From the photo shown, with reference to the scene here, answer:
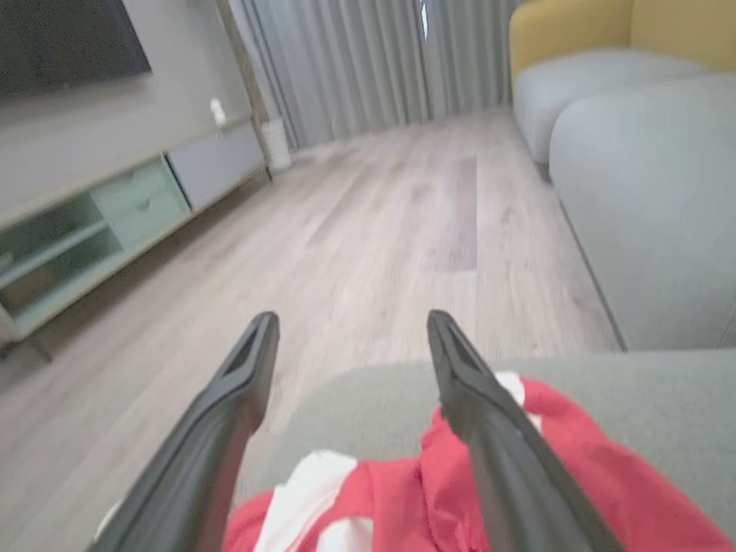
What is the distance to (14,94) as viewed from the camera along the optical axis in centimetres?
144.2

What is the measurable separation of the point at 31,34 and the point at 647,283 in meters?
2.34

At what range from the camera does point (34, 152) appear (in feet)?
5.18

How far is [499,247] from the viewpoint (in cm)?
126.2

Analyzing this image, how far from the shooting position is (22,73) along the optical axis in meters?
1.47

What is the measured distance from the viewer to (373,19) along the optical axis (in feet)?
10.04

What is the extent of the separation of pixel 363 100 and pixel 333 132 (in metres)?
0.40

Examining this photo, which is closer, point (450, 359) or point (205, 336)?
point (450, 359)

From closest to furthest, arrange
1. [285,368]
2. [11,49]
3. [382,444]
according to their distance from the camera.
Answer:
[382,444] → [285,368] → [11,49]

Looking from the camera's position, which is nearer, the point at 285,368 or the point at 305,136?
the point at 285,368

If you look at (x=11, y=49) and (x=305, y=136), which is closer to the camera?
(x=11, y=49)

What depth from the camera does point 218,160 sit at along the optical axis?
2.23 meters

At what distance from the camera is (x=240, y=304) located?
1.34 metres

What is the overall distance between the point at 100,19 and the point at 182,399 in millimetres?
2036

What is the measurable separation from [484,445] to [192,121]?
2949 mm

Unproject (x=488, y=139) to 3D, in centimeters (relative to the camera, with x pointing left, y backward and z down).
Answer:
(-74.2, -237.3, -84.4)

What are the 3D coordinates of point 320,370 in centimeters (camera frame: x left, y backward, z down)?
(12.1, -94.8, 24.3)

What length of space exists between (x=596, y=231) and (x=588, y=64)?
4.292ft

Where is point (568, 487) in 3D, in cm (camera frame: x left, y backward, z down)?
(-3.3, -6.0, 3.5)

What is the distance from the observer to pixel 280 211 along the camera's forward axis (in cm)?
215.1

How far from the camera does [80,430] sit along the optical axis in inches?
37.38

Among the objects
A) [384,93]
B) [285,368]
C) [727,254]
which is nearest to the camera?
[727,254]

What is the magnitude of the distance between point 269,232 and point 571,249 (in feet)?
4.44
